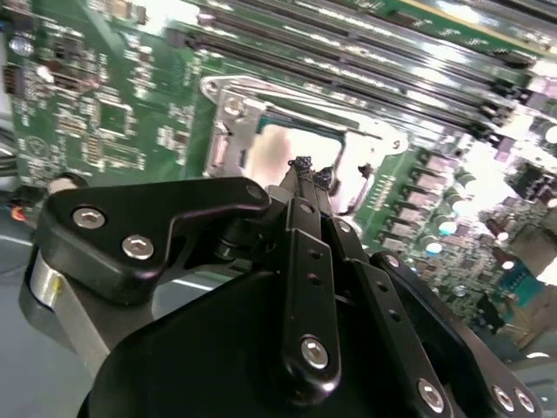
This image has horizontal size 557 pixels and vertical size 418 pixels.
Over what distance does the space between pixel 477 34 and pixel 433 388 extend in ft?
0.40

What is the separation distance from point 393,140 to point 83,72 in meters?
0.15

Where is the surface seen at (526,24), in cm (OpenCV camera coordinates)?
(10.1, -7.4, 13.8)

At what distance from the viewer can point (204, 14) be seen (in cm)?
13.9

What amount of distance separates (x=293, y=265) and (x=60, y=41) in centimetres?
15.3

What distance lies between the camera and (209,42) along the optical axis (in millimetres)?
149

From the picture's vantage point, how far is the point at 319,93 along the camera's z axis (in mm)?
159

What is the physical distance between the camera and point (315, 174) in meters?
0.15

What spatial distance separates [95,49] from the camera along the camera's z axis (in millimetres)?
156

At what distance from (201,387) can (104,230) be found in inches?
1.48

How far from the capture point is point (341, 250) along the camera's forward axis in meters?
0.11

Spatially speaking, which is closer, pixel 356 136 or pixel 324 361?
pixel 324 361

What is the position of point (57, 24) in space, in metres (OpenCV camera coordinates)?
(-0.097, -0.081, 0.152)

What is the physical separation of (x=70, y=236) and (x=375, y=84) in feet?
0.45

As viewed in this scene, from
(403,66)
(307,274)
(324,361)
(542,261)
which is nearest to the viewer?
(324,361)

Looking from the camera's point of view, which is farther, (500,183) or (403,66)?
(500,183)

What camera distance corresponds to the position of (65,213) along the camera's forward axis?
7.1cm

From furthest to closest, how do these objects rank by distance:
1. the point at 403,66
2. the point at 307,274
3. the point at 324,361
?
the point at 403,66, the point at 307,274, the point at 324,361

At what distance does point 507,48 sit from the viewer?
128mm

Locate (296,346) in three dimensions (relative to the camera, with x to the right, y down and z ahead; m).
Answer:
(0.003, 0.025, 0.062)

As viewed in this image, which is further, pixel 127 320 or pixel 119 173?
pixel 119 173

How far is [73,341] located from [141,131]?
127mm

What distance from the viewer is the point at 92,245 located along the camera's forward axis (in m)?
0.07
